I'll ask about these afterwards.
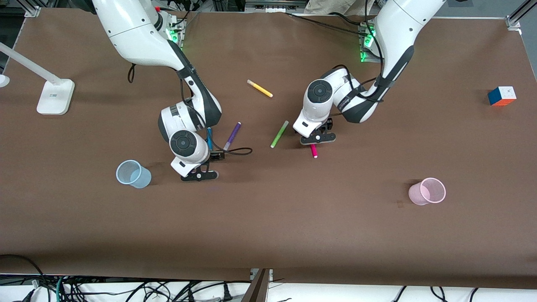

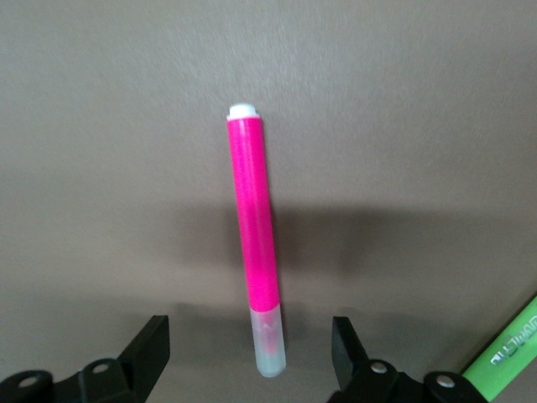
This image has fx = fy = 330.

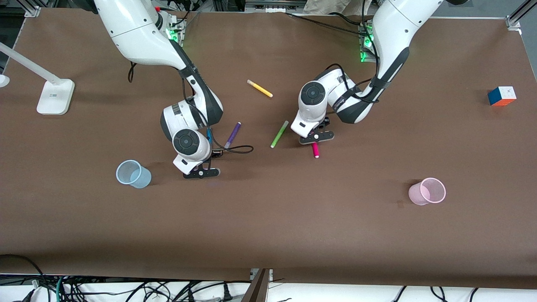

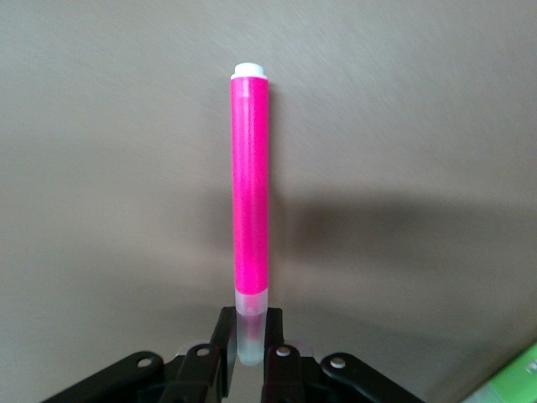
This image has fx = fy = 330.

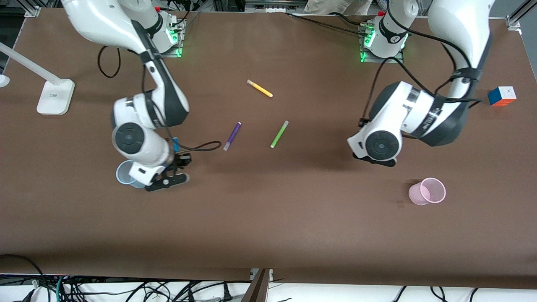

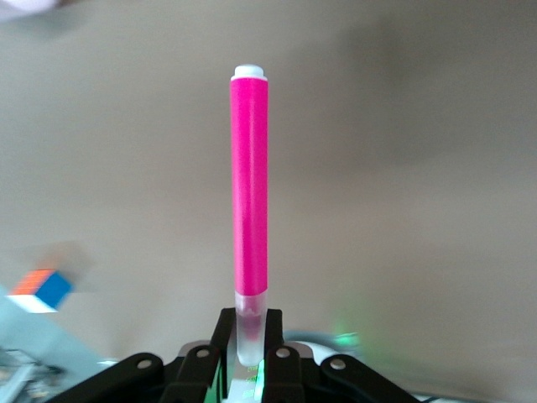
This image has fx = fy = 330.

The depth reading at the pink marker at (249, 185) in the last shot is 13 cm.
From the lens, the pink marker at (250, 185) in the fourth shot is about 13 cm away.
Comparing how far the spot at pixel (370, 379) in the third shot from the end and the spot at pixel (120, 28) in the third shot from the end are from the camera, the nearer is the spot at pixel (370, 379) in the third shot from the end.
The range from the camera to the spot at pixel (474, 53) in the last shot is 25 cm.
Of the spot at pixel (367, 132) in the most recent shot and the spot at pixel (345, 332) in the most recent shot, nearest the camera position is the spot at pixel (367, 132) in the most recent shot.
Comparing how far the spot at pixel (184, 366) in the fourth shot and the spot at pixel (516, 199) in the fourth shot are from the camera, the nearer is the spot at pixel (184, 366) in the fourth shot.
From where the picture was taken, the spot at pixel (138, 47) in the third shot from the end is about 15 cm away.
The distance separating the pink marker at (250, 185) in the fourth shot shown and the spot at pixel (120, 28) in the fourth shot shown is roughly 10 cm.
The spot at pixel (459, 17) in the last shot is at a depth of 23 cm.
